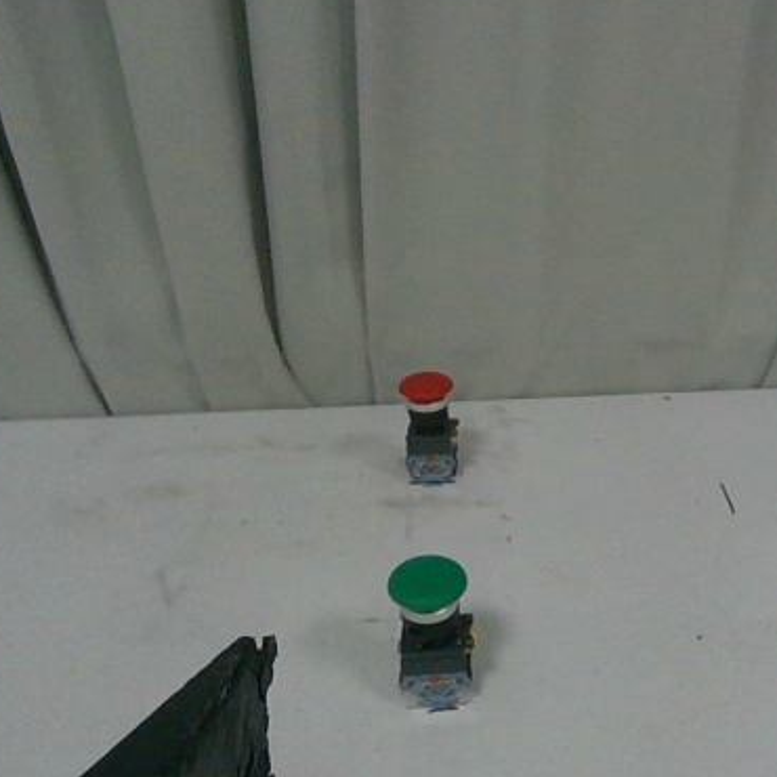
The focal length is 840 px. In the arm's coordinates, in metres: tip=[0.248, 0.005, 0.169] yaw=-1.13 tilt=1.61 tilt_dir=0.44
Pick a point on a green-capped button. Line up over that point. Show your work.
Green-capped button: pixel (429, 584)
Where the gripper would land: below the picture
Offset right in the picture ≈ -0.053 m
Offset up in the picture ≈ 0.252 m
Picture right, in the arm's axes = (cos(yaw), sin(yaw)) = (cos(-1.13), sin(-1.13)) = (0.427, -0.904)
Picture up, in the arm's axes = (-sin(yaw), cos(yaw)) = (0.904, 0.427)
Move = offset right × picture right + offset up × picture up = -0.053 × (0.427, -0.904) + 0.252 × (0.904, 0.427) = (0.205, 0.156) m
Goal = tip + move = (0.248, 0.005) + (0.205, 0.156) = (0.453, 0.161) m
Distance to move = √(0.205² + 0.156²) = 0.258 m
Already lined up (within 0.02 m)? 0.258 ≥ 0.02, so no
